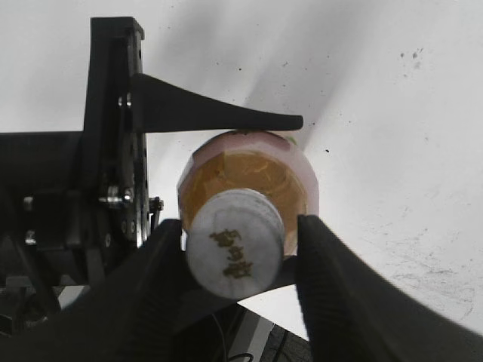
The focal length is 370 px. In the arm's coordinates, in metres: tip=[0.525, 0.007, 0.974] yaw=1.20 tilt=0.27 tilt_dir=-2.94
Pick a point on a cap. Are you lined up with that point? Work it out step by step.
Cap: pixel (235, 254)
Spot straight below the gripper: (239, 244)
Gap right in the image ≈ 0.000 m
Gap up in the image ≈ 0.003 m
Image right, in the arm's axes = (cos(yaw), sin(yaw)) = (cos(1.20), sin(1.20)) = (0.362, 0.932)
Image up, in the arm's axes = (-sin(yaw), cos(yaw)) = (-0.932, 0.362)
Move = gap right × image right + gap up × image up = 0.000 × (0.362, 0.932) + 0.003 × (-0.932, 0.362) = (-0.003, 0.001) m
Goal = tip + move = (0.525, 0.007) + (-0.003, 0.001) = (0.522, 0.008) m
Length of the move = √((-0.003)² + 0.001²) = 0.003 m
Lined up (within 0.02 m)? 0.003 < 0.02, so yes
